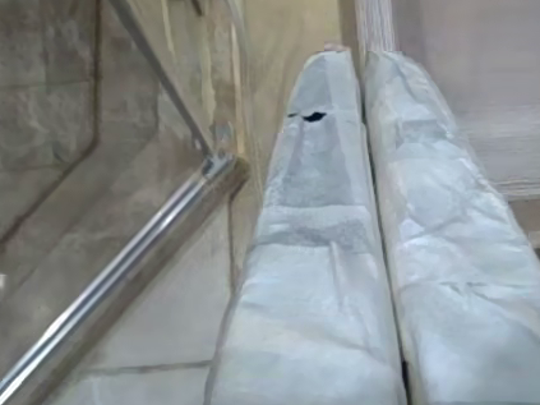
The range from the camera to the metal rail located at 42,357 is 67 centimeters.
Pixel 55,249 sits 70 centimeters from the camera.
Looking through the camera, pixel 238,67 is about 71 centimeters away.
The metal rail located at 42,357 and pixel 201,286 sit about 13 centimeters from each other.
